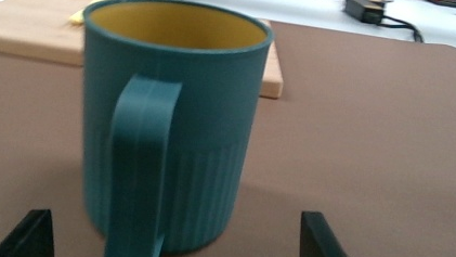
- is the cup over 3.5 cm wide
- Yes.
- What would a ruler say the cup is, lengthwise (cm)?
- Roughly 11.9 cm.
- depth from camera for the handle at (142, 117)
In cm, please.
- Roughly 13.2 cm.
- Between the cup at (173, 68) and the handle at (142, 117), what's the distance (cm)?
- Roughly 2.2 cm.
- Report the depth value at the cup. In cm, please.
- Roughly 14.5 cm.
